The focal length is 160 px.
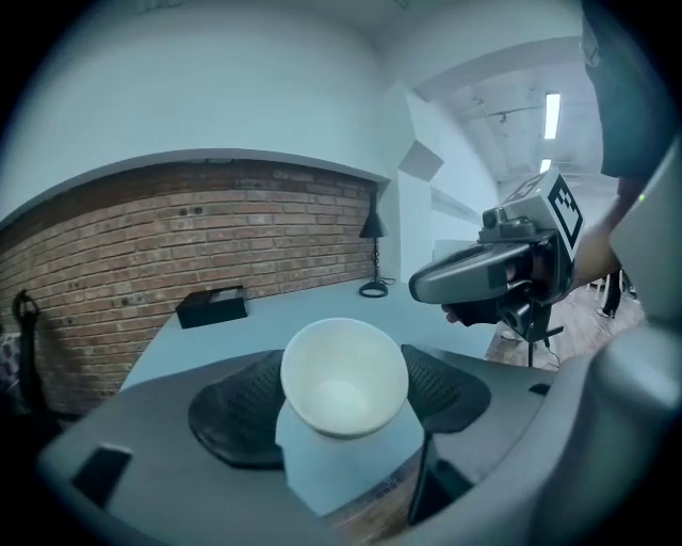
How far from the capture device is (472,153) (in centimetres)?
195.3

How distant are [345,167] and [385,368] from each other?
0.949m

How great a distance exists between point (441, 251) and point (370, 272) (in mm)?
833

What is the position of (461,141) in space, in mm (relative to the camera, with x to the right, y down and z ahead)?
(1774, -1944, 1695)

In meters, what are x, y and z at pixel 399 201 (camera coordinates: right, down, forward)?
(0.354, -0.445, 0.952)

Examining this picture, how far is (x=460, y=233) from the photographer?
210.1 centimetres

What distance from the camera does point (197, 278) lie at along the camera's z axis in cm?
58.7

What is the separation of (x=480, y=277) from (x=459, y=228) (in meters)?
2.639

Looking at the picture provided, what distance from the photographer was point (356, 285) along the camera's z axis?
37.10 inches

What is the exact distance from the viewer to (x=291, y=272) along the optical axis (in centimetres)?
83.5

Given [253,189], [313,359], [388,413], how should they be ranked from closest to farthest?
1. [388,413]
2. [313,359]
3. [253,189]

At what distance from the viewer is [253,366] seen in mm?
59

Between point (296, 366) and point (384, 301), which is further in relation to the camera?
point (384, 301)

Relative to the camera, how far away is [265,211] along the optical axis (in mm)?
721

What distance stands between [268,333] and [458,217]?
267.6cm

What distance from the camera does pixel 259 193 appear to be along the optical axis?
0.689 metres

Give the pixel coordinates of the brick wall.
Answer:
[160, 246]

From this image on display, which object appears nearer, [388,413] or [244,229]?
[388,413]
